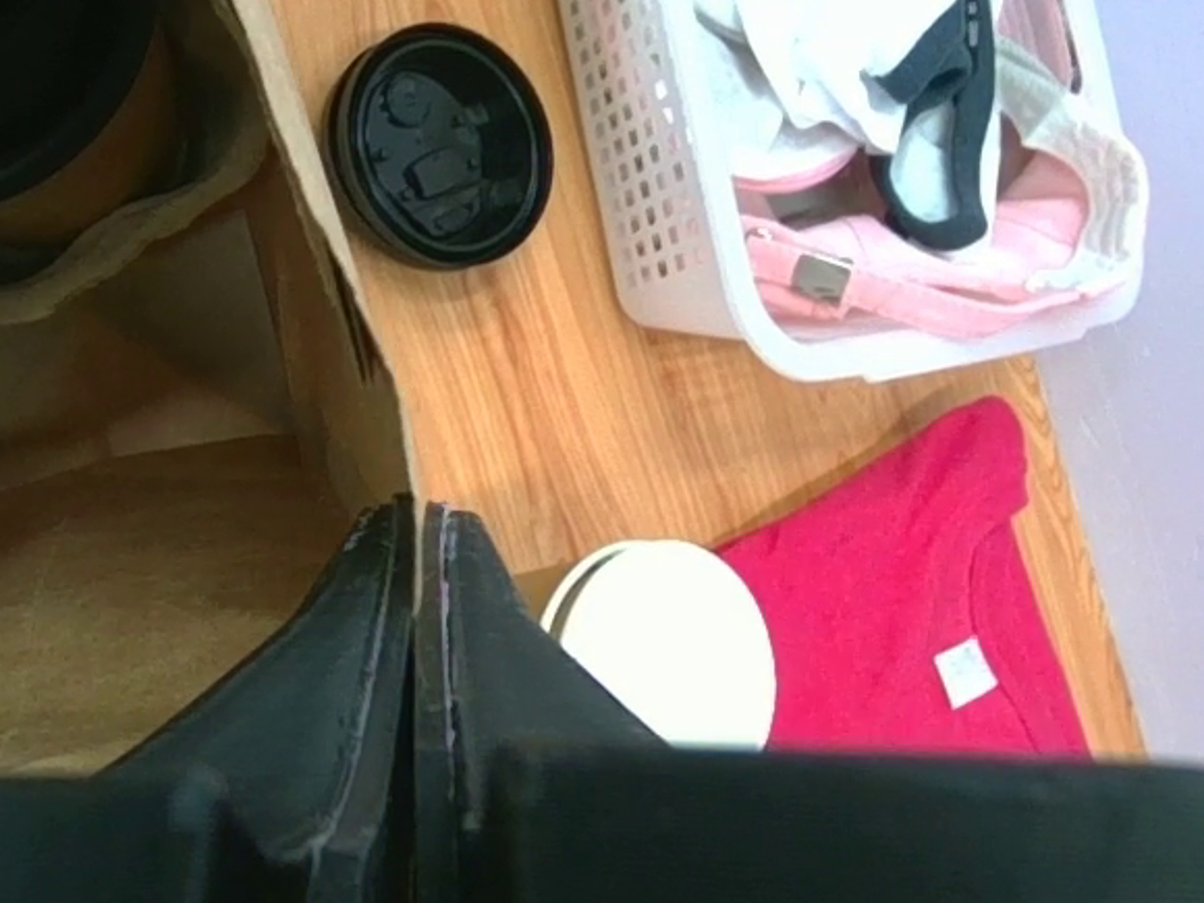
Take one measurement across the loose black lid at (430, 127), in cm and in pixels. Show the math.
True size ≈ 9.0 cm
Endpoints: (389, 36), (491, 261)
Size in the image = √((491 − 389)² + (261 − 36)²) = 247 px
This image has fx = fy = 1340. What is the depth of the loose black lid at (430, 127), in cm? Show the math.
Depth = focal length × true size / size in the image = 1340 × 9.0 / 247 = 48.8 cm
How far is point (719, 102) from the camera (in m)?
0.538
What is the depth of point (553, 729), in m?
0.086
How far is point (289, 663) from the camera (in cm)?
9.8
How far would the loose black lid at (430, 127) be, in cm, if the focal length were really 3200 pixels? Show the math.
Depth = focal length × true size / size in the image = 3200 × 9.0 / 247 = 116.6 cm
